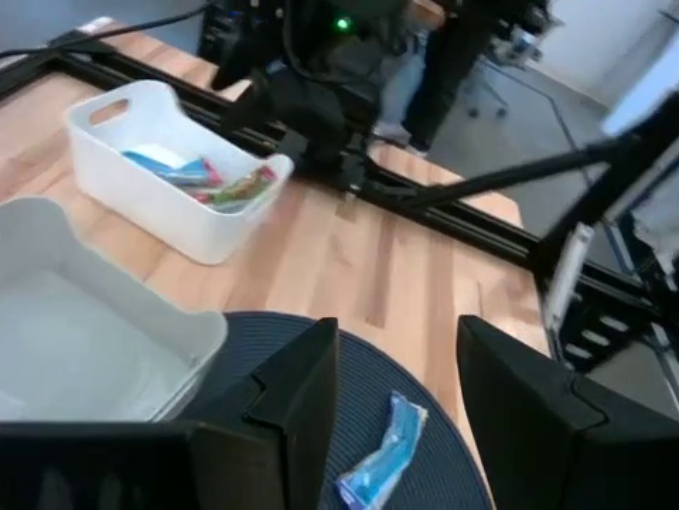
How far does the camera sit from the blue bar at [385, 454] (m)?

0.38 m

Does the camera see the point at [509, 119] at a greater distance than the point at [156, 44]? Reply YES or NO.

YES

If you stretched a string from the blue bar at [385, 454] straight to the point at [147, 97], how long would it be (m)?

0.45 m

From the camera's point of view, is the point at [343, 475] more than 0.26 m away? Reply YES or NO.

YES

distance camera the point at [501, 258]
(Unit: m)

0.69 m

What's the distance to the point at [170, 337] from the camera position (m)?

0.38 m

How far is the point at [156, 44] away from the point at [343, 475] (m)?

0.68 m

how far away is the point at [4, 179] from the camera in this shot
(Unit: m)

0.46 m

